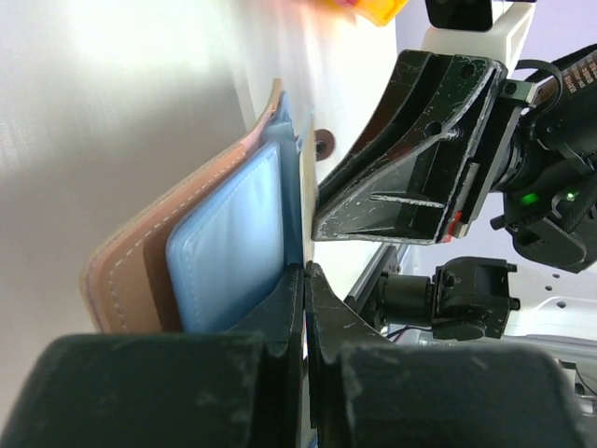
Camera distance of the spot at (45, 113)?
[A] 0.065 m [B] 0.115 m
[B]
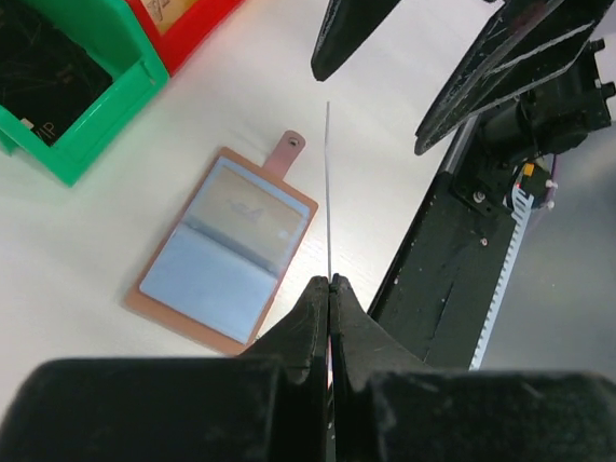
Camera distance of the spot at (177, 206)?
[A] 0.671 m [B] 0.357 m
[B]
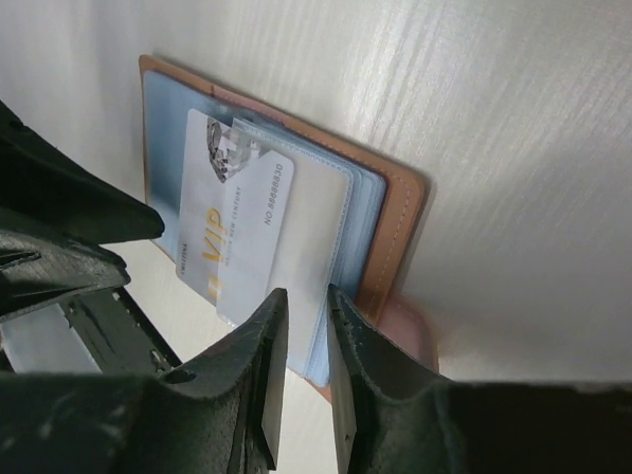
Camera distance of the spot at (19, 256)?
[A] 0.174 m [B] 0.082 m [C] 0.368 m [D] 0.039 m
[A]
